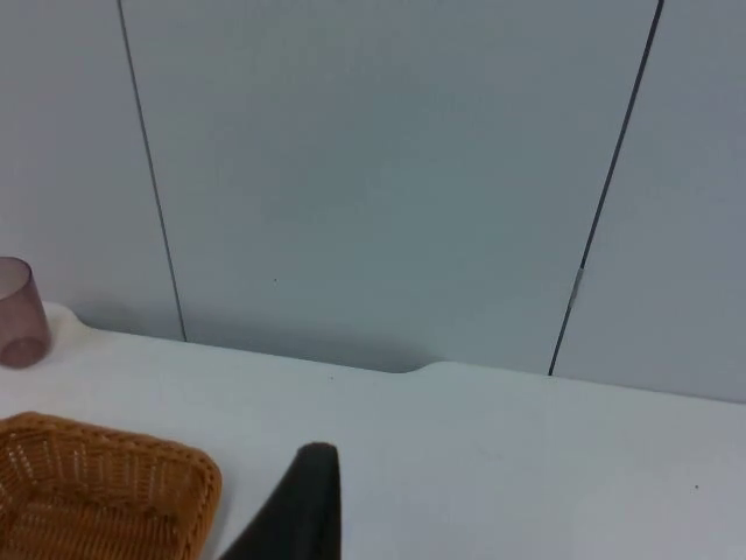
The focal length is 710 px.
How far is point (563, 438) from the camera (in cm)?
69.2
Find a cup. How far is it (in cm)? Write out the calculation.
Position in the image: (22, 314)
Endpoints: (26, 263), (26, 366)
Size in pixels = 366 - 263 = 103 px
Physical size ≈ 10.7 cm
Distance = focal length · physical size / size in pixels = 710 · 10.7 / 103 = 73.8 cm
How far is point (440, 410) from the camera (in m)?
0.711
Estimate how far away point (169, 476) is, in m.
0.583
